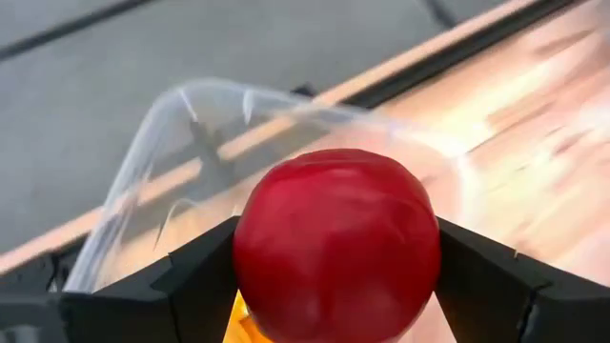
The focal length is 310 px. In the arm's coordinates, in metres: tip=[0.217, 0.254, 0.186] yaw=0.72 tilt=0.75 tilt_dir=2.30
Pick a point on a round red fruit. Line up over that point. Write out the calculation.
Round red fruit: pixel (335, 242)
Spot straight below the gripper: (335, 228)
Gap right in the image ≈ -0.002 m
Gap up in the image ≈ -0.011 m
Image right, in the arm's axes = (cos(yaw), sin(yaw)) = (cos(0.72), sin(0.72)) = (0.752, 0.659)
Image up, in the arm's axes = (-sin(yaw), cos(yaw)) = (-0.659, 0.752)
Move = gap right × image right + gap up × image up = -0.002 × (0.752, 0.659) + (-0.011) × (-0.659, 0.752) = (0.006, -0.010) m
Goal = tip + move = (0.217, 0.254) + (0.006, -0.010) = (0.223, 0.244) m
Distance to move = √(0.006² + (-0.010)²) = 0.012 m
Lined up already (within 0.02 m)? 0.012 < 0.02, so yes
